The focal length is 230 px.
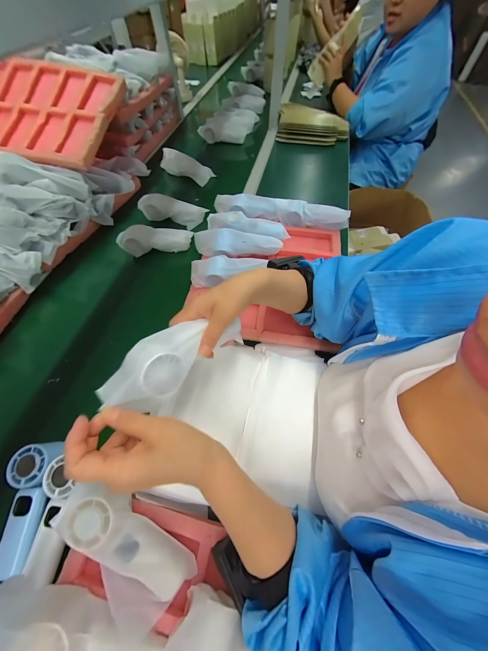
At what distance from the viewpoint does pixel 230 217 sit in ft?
1.87

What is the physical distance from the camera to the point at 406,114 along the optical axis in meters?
0.96

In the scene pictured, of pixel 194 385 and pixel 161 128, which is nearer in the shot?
pixel 194 385

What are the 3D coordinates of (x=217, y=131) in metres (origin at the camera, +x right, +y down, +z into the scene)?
(-0.105, -0.763, 0.904)

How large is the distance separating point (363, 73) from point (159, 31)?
38.48 inches

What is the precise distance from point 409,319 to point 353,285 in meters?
0.10

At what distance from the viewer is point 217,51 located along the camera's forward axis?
1574mm

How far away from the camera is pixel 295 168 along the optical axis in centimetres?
93.6

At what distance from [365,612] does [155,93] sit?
1324mm

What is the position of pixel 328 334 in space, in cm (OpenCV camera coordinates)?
(13.9, 1.5, 37.9)

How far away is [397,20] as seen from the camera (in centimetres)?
85.7

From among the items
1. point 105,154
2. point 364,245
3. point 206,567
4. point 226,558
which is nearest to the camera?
point 226,558

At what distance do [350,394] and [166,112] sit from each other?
48.48 inches

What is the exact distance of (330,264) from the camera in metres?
0.38

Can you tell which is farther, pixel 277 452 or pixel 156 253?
pixel 156 253

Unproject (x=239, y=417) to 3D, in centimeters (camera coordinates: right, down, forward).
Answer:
(-0.6, 14.1, 35.4)

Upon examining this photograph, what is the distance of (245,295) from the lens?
0.30 metres

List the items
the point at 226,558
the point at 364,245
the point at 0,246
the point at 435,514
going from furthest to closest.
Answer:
the point at 364,245 → the point at 0,246 → the point at 226,558 → the point at 435,514

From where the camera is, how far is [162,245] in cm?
58.7

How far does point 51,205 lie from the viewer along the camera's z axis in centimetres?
53.8

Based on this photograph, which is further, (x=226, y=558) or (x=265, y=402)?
(x=265, y=402)

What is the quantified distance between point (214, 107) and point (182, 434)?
216.4 centimetres

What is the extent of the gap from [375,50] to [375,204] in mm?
677
